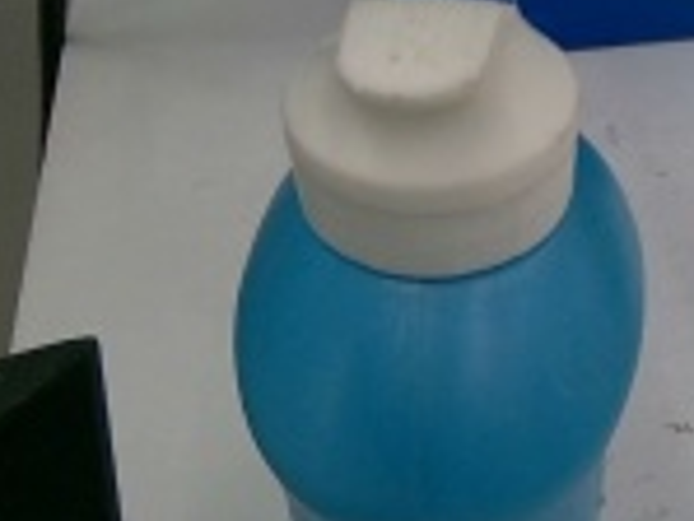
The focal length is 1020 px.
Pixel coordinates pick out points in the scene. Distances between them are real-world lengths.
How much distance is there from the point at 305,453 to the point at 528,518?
27mm

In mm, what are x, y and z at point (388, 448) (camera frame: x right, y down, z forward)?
(5, 21, 111)

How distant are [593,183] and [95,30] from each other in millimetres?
396

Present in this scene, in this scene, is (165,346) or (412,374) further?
(165,346)

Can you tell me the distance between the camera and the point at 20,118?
155.7 centimetres

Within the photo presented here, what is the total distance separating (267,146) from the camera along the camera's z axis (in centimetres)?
41.0

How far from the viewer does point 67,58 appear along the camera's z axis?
18.46 inches

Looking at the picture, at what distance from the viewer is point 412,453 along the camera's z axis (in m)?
0.11

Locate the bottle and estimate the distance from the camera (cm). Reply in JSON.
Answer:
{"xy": [449, 458], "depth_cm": 11.0}

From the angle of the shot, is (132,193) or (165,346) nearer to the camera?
(165,346)

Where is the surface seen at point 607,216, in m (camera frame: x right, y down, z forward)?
(0.032, -0.005, 0.123)

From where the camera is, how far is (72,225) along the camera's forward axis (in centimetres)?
39.0

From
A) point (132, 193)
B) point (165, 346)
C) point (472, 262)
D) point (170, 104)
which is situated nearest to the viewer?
point (472, 262)

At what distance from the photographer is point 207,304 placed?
354 millimetres

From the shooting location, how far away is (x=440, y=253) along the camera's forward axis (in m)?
0.11

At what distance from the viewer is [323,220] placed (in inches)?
4.37

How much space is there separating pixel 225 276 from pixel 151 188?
59mm

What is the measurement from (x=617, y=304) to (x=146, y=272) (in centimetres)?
27.0
